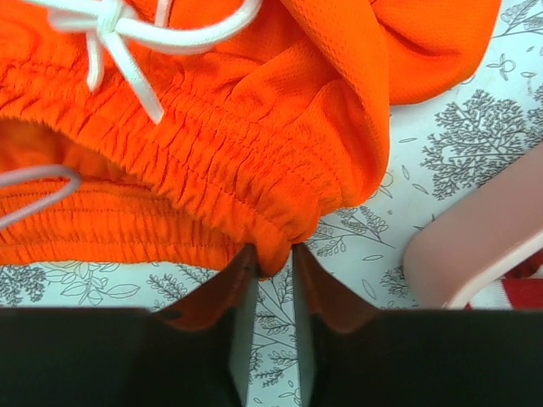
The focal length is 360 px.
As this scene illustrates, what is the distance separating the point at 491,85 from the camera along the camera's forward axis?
0.176m

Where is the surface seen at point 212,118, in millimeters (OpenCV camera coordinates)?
(-24, -35, 147)

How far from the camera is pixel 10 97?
0.516 feet

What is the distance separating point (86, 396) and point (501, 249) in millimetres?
123

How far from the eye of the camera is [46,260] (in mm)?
210

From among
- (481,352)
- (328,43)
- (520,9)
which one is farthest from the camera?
(520,9)

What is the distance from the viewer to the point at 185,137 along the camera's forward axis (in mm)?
148

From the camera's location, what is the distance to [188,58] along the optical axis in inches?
5.53

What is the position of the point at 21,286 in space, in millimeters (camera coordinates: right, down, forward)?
(-153, 51, 218)

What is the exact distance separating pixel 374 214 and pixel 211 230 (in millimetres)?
87

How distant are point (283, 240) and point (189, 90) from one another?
0.242 feet

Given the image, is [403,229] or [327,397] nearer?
[327,397]

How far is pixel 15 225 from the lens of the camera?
0.195m

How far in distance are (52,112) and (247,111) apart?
0.279 feet

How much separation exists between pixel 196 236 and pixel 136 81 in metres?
0.087

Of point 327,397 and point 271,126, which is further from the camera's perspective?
point 271,126

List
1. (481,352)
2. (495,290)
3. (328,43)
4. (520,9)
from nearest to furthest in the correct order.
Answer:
(481,352) → (328,43) → (495,290) → (520,9)

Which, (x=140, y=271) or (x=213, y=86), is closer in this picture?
(x=213, y=86)

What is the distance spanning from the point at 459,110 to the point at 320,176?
0.091 m

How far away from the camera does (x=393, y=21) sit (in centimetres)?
14.5

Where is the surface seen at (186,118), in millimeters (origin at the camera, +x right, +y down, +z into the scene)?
(-35, -35, 148)

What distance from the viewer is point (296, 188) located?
14.4 centimetres

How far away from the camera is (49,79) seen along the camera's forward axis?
0.157m
